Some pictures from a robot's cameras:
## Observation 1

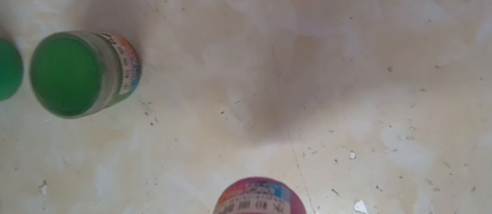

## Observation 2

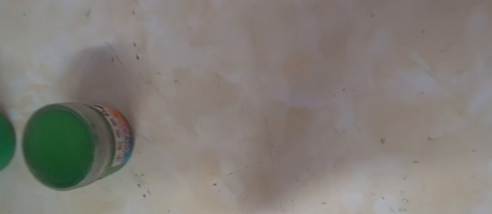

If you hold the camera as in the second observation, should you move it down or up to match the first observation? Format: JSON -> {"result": "down"}
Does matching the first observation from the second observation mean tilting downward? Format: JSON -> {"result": "yes"}
